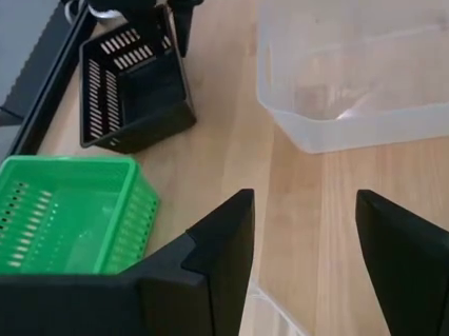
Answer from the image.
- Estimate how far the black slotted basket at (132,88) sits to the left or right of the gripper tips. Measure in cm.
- 19.0 cm to the left
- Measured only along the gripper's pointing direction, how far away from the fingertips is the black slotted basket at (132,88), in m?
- about 0.323 m
